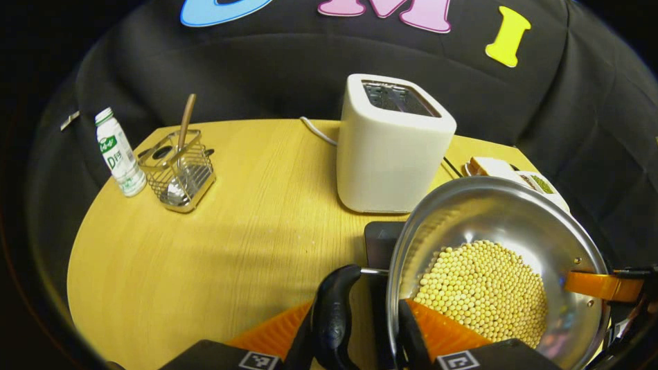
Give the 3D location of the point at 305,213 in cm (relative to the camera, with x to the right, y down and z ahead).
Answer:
(-3.4, 4.4, 31.2)

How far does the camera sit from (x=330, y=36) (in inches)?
18.28

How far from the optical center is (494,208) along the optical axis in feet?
0.616

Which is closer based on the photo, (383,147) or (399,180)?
(383,147)

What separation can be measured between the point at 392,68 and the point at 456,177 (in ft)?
1.292

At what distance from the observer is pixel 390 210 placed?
0.296 m

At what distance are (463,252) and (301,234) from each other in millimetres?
195

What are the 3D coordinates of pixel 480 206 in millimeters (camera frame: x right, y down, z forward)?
(151, 22, 188)

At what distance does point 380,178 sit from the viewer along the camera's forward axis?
10.00 inches

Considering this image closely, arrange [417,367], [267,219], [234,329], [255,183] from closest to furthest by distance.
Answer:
[417,367]
[234,329]
[267,219]
[255,183]

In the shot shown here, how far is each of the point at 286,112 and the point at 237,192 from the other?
38.7 centimetres

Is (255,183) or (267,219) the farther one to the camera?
(255,183)

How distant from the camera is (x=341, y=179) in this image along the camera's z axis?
0.296m

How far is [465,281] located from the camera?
0.162 metres

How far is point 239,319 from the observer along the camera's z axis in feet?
0.608

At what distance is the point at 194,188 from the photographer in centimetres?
30.9

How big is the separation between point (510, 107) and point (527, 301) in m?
0.780

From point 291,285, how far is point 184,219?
205mm

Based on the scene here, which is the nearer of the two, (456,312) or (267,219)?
(456,312)

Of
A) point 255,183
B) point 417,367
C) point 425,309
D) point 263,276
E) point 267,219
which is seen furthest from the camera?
point 255,183

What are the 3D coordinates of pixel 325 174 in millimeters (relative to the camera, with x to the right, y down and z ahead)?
(-6, -21, 383)

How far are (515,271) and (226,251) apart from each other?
347mm

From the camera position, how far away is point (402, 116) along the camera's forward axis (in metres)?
0.201
